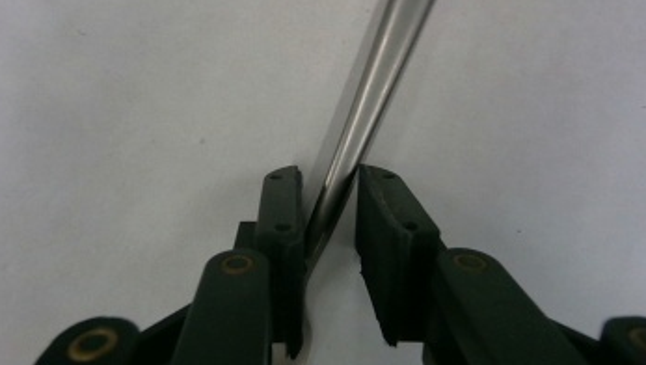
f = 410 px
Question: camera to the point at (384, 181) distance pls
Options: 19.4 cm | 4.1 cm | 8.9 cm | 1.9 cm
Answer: 8.9 cm

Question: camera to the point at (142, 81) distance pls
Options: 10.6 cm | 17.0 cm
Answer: 10.6 cm

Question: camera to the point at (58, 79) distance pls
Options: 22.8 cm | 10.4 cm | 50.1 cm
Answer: 10.4 cm

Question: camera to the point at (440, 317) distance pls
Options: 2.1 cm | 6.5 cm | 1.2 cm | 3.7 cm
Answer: 6.5 cm

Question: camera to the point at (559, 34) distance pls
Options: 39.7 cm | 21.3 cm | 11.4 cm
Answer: 11.4 cm

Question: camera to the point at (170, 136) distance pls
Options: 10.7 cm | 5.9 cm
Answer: 10.7 cm

